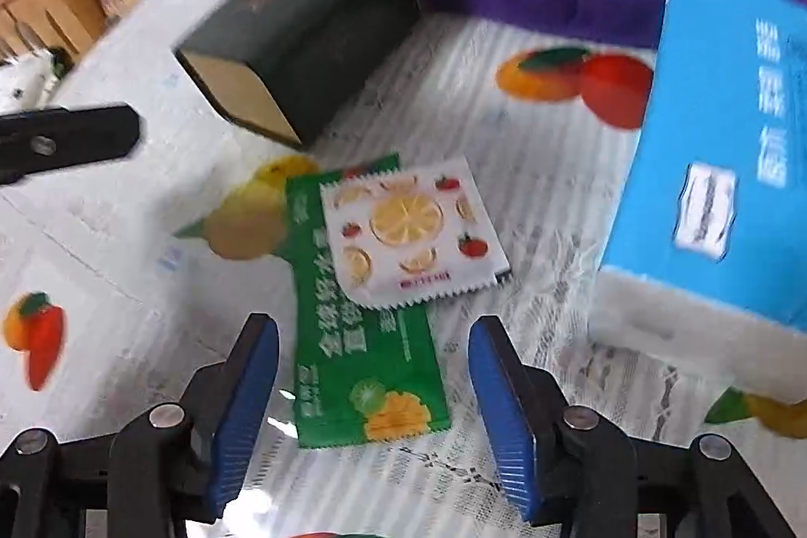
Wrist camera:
[INFO] the fruit-print cover at (x=412, y=235) camera distance: 7.3 inches.
[INFO] required jaw opening for the fruit-print cover at (x=412, y=235): 2.5 inches.
[INFO] straight-line distance the packet at (x=365, y=368) to the fruit-print cover at (x=412, y=235): 2.2 inches.
